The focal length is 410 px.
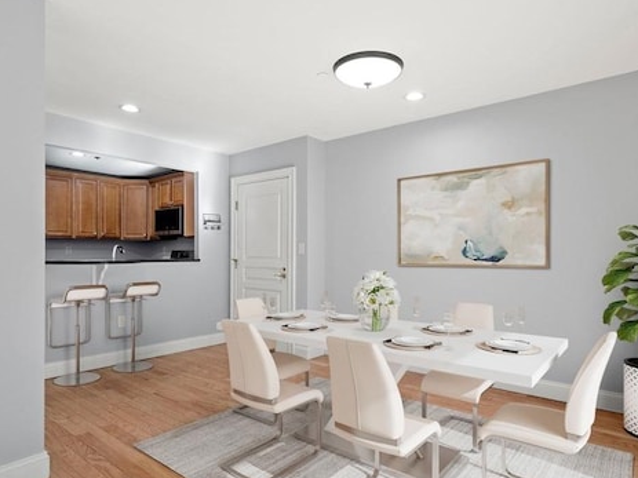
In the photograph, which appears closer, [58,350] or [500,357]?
[500,357]

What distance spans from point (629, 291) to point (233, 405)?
3017 millimetres

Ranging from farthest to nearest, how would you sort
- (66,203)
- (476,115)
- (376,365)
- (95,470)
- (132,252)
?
(132,252) > (66,203) > (476,115) > (95,470) > (376,365)

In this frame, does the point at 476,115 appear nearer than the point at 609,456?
No

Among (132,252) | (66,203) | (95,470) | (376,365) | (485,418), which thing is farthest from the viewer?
(132,252)

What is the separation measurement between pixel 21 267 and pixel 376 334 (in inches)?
78.0

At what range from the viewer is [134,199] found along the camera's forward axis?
5.25 metres

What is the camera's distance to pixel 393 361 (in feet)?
6.75

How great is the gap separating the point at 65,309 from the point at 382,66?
3784 millimetres

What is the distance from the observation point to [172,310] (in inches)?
197

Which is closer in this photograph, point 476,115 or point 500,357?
point 500,357

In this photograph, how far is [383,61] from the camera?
2573 millimetres

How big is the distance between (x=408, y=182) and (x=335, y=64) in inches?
70.9

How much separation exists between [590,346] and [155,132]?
478cm

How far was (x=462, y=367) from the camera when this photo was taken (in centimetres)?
182

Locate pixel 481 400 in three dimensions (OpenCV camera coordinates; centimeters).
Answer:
(137, 135, 334)

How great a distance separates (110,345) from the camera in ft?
14.6

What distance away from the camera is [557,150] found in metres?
3.40

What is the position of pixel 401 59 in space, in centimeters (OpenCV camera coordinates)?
(57, -123, 286)

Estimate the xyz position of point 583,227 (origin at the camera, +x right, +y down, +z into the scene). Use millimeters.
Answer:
(2131, -85, 3245)

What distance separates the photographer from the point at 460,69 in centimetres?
306

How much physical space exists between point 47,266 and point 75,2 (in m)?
2.59

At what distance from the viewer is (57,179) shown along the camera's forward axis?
4496mm
